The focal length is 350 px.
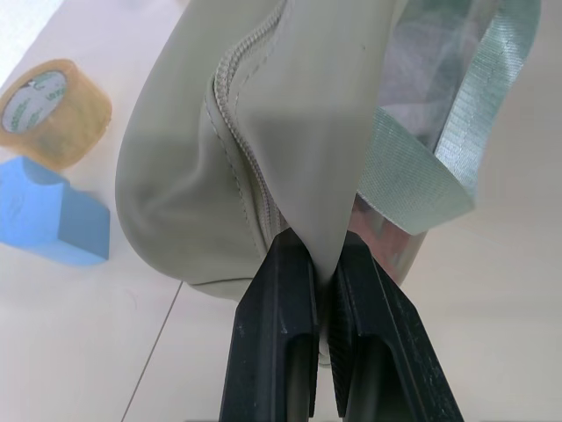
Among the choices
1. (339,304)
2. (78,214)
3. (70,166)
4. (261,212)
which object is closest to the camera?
(339,304)

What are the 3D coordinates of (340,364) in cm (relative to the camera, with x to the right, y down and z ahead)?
(1.1, 3.0, 6.7)

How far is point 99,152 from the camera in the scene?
34.9cm

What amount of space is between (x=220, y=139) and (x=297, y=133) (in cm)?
2.3

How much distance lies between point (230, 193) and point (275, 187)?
0.076 feet

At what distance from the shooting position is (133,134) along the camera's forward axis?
10.4cm

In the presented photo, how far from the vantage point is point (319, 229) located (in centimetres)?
6.9

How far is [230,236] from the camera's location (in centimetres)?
10.7

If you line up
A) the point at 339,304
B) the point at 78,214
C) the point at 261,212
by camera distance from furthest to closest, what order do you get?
the point at 78,214 > the point at 261,212 > the point at 339,304

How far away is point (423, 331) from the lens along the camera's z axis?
6.2 cm

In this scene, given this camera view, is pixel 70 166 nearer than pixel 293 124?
No

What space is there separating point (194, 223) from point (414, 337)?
0.069m

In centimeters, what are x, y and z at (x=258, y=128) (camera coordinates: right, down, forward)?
(-0.5, -1.7, 7.3)

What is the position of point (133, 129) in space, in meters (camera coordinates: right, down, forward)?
(-0.044, -0.025, 0.104)

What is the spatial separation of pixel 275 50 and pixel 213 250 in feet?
0.208

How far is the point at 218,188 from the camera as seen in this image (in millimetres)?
95

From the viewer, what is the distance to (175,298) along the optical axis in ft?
0.819

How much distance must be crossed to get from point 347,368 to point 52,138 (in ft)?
1.208

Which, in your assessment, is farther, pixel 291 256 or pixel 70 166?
pixel 70 166

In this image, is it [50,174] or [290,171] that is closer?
[290,171]

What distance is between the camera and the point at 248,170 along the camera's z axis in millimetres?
86

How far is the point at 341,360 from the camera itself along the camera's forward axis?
2.61 inches

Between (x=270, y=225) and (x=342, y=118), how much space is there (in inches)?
1.58
